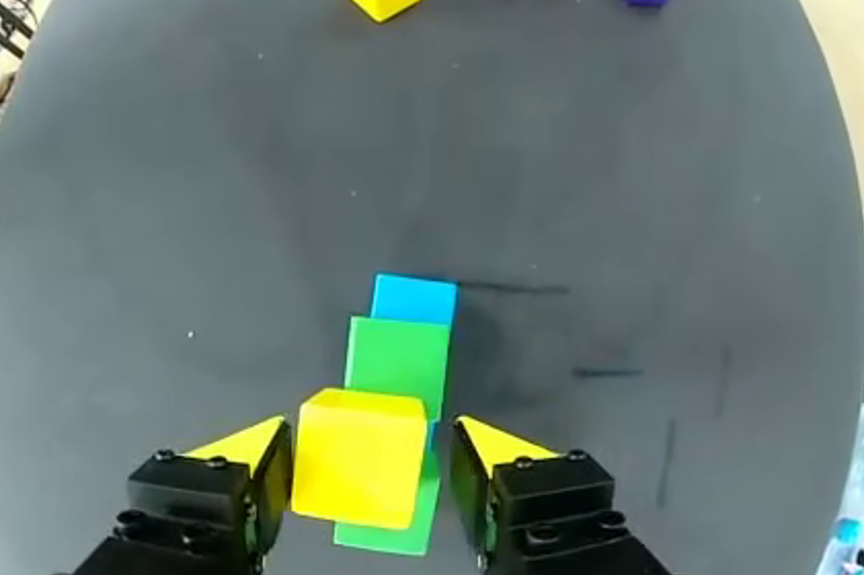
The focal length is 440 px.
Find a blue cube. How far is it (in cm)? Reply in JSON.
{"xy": [407, 300], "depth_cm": 15.9}
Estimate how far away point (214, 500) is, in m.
0.07
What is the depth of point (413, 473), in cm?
9.5
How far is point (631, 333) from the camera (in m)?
0.18
